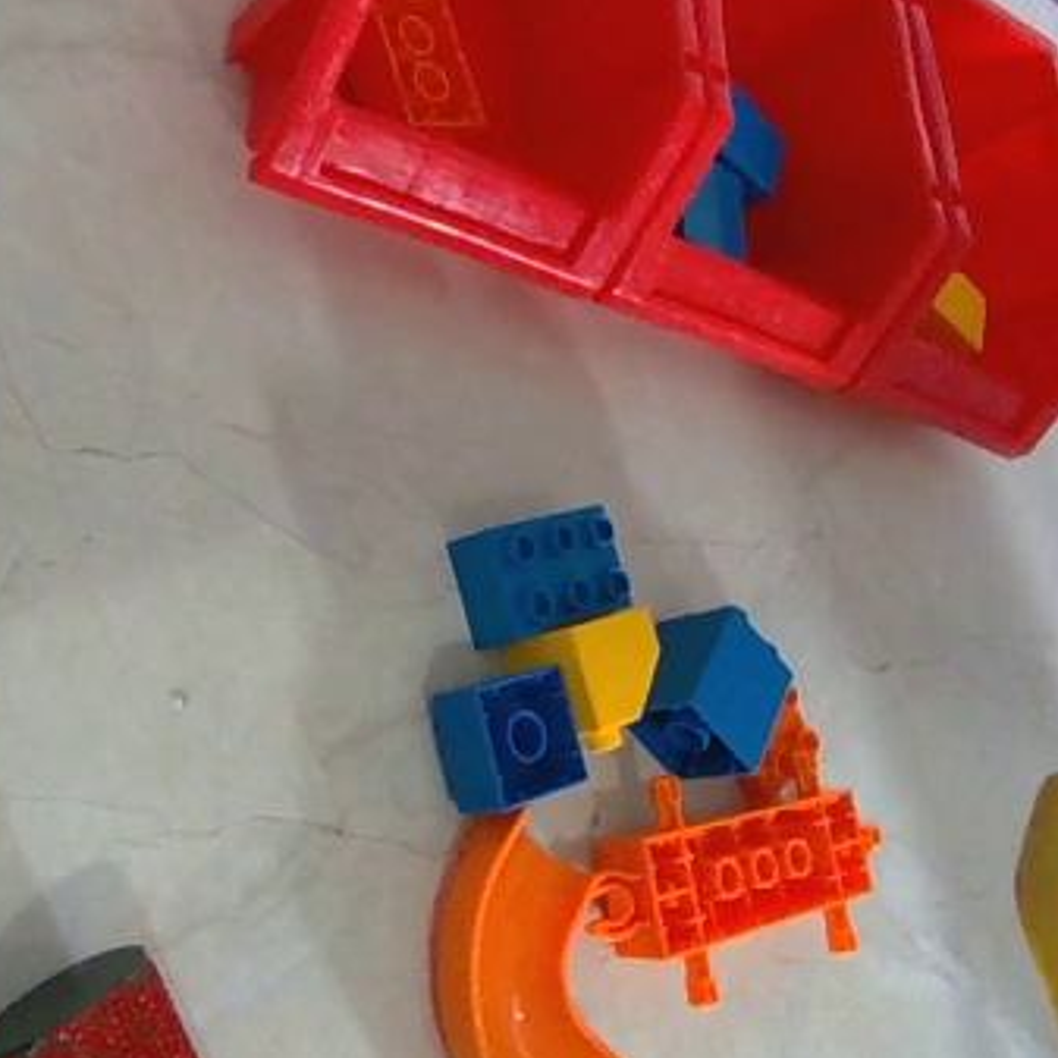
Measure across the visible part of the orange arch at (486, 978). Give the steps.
Real size ≈ 3.7 cm
Edge pixels: (432, 987), (572, 964)
Apparent size = sqrt((572 - 432)^2 + (987 - 964)^2) = 142 px
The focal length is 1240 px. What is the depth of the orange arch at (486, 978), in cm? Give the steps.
Distance from the camera = focal length * real size / apparent size = 1240 * 3.7 / 142 = 32.3 cm
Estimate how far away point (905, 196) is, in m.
0.43
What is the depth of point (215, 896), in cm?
28.5
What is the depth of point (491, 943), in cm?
30.8
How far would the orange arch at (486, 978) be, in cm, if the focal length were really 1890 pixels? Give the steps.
Distance from the camera = focal length * real size / apparent size = 1890 * 3.7 / 142 = 49.2 cm
